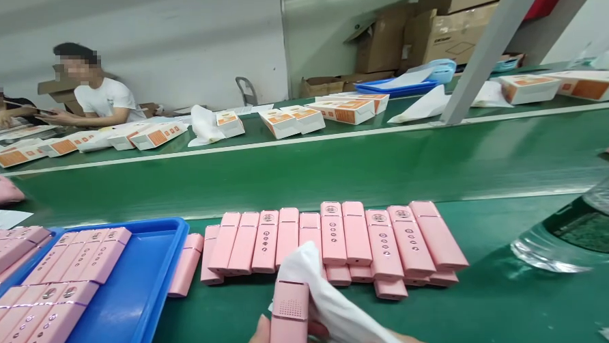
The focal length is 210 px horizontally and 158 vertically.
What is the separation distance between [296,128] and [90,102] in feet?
5.423

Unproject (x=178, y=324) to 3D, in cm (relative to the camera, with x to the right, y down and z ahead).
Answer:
(-15.0, 24.7, 20.2)

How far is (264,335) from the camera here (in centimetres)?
14.4

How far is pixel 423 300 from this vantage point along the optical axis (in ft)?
0.867

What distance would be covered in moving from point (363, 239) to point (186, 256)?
0.254 metres

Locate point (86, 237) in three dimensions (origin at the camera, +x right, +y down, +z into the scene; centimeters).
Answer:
(-37.2, 14.6, 27.8)

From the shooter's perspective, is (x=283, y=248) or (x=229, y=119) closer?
(x=283, y=248)

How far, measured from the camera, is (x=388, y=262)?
0.255 metres

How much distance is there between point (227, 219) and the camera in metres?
0.312

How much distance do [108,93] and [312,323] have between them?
6.532 ft

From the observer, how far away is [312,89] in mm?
2757

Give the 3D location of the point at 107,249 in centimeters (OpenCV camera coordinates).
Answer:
(-31.0, 16.1, 26.0)

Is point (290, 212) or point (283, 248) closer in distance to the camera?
point (283, 248)

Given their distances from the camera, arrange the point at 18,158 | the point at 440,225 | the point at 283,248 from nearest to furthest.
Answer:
the point at 283,248, the point at 440,225, the point at 18,158

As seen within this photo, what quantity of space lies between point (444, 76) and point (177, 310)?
1488 millimetres

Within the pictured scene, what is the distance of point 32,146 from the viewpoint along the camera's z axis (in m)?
0.740

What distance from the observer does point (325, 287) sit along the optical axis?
16.0 cm

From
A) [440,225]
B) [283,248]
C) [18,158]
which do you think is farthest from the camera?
[18,158]

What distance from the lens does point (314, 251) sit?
0.210 m

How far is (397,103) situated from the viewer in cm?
108.8

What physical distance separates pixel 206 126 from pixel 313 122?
1.317ft

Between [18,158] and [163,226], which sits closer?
[163,226]

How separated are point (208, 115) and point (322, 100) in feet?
1.560
